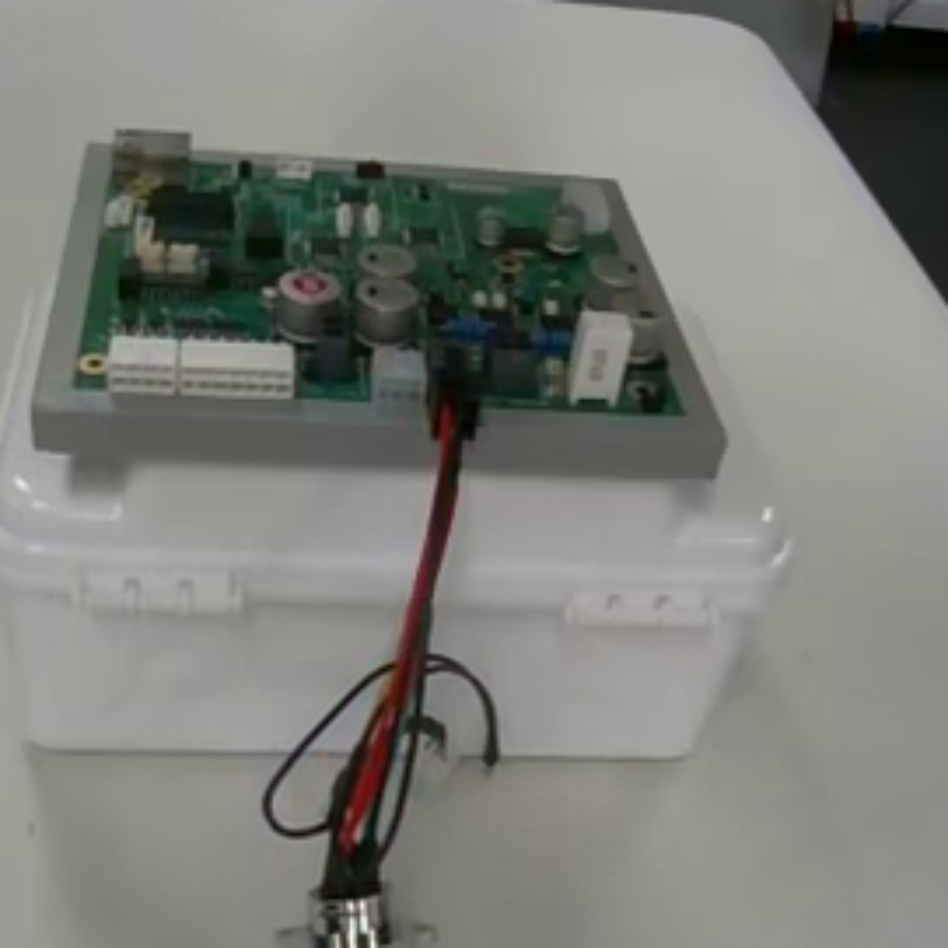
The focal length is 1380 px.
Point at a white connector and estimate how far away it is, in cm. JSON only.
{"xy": [197, 369], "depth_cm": 37.6}
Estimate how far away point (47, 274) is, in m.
0.69
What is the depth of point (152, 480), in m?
0.39
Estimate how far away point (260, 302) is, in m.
0.42
